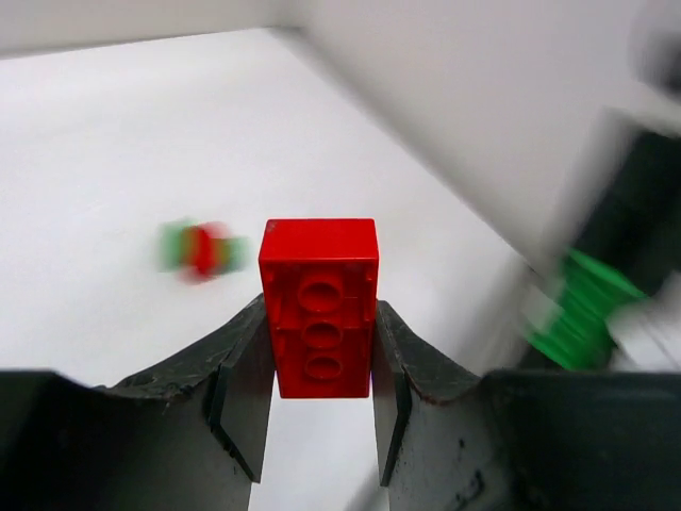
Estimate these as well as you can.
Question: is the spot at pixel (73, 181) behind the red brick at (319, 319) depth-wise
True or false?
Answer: true

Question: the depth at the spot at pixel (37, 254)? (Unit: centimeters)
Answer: The spot at pixel (37, 254) sits about 41.3 centimeters away.

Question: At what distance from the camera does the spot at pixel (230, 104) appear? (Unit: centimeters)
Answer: Roughly 65.0 centimeters.

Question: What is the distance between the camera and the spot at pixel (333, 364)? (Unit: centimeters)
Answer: About 13.7 centimeters.

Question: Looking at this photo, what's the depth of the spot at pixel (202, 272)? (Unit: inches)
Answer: The spot at pixel (202, 272) sits about 18.9 inches away.

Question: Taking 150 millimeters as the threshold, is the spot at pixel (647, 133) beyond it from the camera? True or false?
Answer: true

